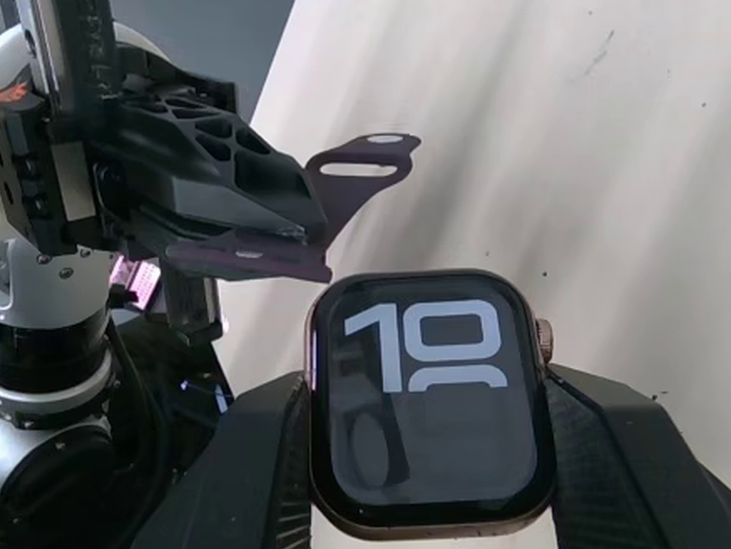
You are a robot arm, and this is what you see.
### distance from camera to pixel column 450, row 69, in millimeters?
308 millimeters.

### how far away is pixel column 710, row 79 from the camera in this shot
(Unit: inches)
6.8 inches.

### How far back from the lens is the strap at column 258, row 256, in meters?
0.124 meters.

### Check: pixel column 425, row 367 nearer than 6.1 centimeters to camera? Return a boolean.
False

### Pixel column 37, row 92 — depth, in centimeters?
15.7 centimeters.

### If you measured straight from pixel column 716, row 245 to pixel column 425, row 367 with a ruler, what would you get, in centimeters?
9.6 centimeters.

